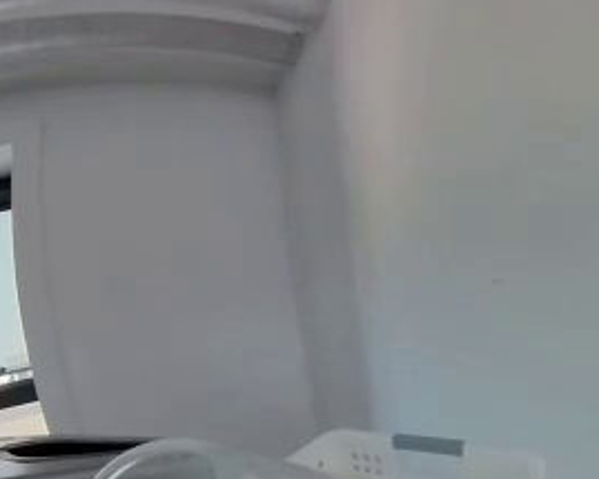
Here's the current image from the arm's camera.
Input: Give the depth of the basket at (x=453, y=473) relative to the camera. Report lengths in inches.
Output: 9.8 in
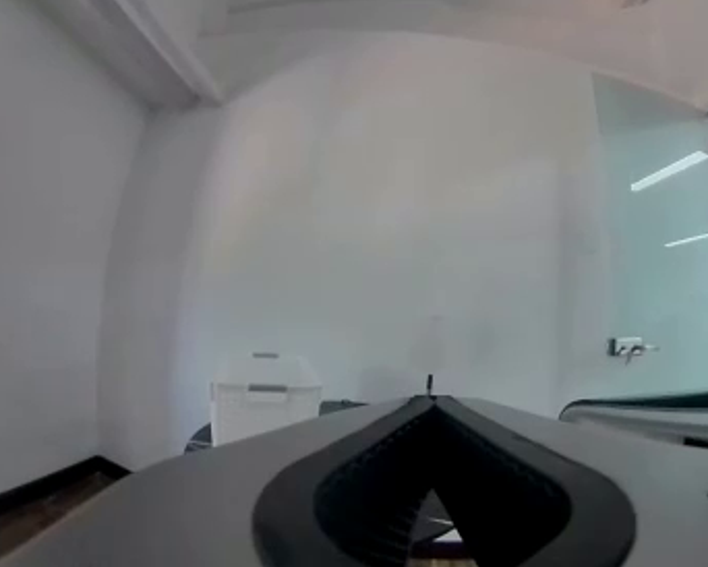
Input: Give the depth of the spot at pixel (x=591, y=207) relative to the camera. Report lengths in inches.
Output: 41.8 in
